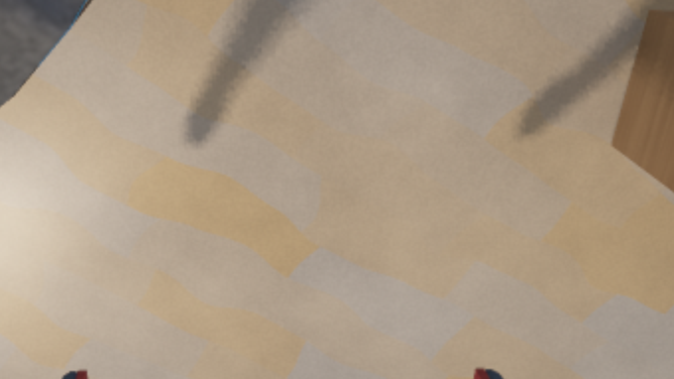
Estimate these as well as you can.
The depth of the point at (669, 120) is six inches.
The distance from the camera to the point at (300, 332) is seven inches.
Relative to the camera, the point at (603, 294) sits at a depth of eight inches.
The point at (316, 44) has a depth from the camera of six inches.
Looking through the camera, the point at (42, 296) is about seven inches away.
